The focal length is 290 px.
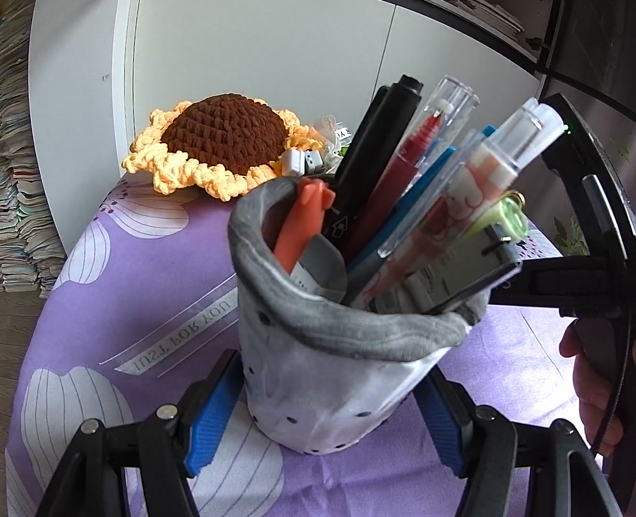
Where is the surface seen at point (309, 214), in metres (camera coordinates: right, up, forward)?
(-0.002, 0.012, 0.080)

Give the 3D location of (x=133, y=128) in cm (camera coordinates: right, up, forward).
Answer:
(-39.8, 28.6, 49.0)

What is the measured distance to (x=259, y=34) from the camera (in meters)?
0.43

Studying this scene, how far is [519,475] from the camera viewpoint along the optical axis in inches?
3.94

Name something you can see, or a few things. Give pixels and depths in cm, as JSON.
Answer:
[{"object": "pen pouch", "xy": [334, 368], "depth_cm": 5.9}]

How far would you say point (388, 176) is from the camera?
8.7 cm

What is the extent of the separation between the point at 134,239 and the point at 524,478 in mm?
322

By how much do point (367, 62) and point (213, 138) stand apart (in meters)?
0.47

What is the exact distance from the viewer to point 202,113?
233 mm

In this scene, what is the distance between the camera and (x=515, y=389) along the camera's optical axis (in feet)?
0.48

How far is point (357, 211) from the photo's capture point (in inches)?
3.76

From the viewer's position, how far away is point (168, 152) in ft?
0.71

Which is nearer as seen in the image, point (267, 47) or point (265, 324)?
point (265, 324)

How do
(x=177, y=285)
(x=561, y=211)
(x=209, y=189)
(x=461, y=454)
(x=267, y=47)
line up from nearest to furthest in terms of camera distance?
1. (x=461, y=454)
2. (x=177, y=285)
3. (x=209, y=189)
4. (x=267, y=47)
5. (x=561, y=211)

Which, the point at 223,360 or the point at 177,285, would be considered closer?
the point at 223,360

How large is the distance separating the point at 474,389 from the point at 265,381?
13.8 centimetres

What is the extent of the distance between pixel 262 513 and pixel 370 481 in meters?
0.05

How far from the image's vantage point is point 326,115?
587mm
